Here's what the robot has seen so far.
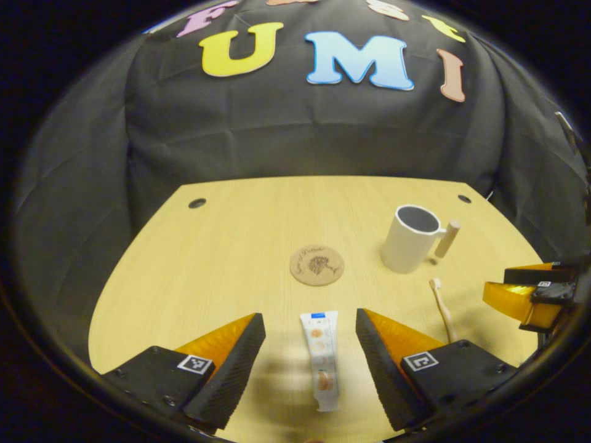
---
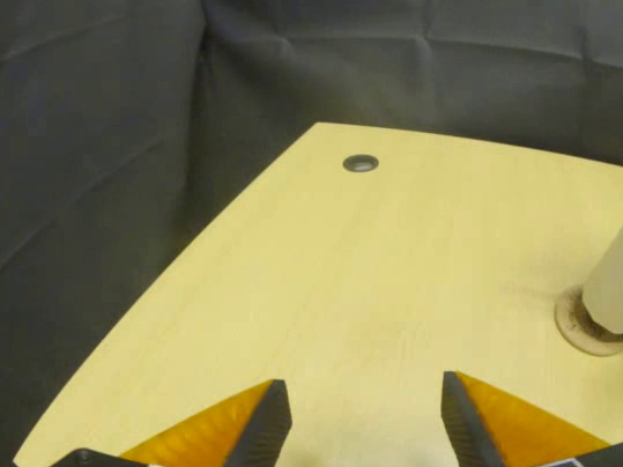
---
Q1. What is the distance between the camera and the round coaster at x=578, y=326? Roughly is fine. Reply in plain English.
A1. It's roughly 28 centimeters from the lens.

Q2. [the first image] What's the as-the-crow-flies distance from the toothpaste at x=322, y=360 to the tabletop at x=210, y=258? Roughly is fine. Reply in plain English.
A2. 29 centimeters

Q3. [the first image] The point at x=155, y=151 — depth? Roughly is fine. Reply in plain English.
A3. About 69 centimeters.

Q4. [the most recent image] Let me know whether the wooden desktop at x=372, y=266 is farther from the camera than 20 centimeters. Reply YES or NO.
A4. YES

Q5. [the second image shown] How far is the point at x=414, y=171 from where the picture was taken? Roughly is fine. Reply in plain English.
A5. That's 54 centimeters.

